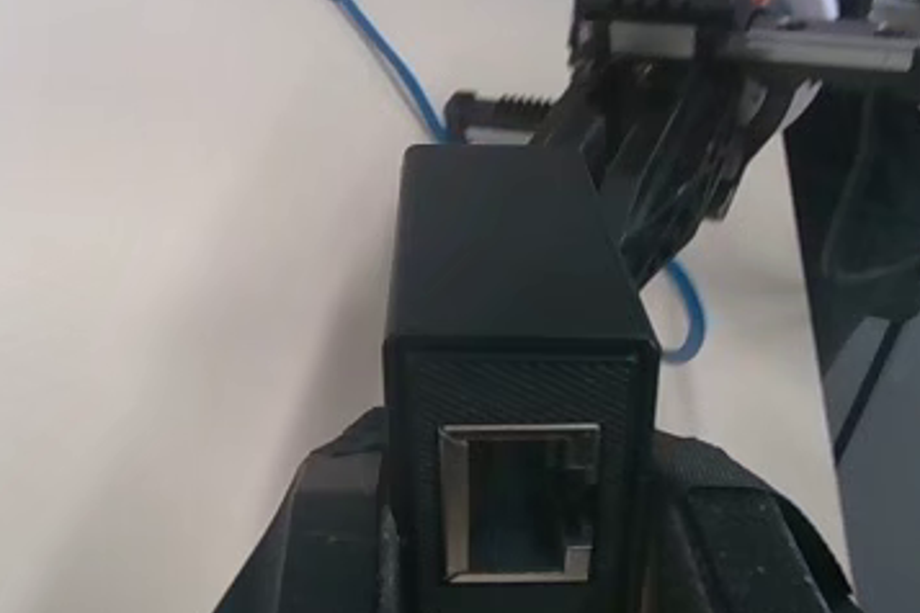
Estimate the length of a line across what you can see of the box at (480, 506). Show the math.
True size ≈ 2.0 cm
Endpoints: (390, 506), (642, 506)
Apparent size = 642 - 390 = 252 px
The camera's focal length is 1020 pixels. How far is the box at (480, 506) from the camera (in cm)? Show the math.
Depth = focal length × true size / apparent size = 1020 × 2.0 / 252 = 8.1 cm
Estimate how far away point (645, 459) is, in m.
0.08
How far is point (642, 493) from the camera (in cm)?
7.9
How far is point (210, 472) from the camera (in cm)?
26.0
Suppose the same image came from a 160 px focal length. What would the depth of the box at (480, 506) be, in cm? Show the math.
Depth = focal length × true size / apparent size = 160 × 2.0 / 252 = 1.3 cm
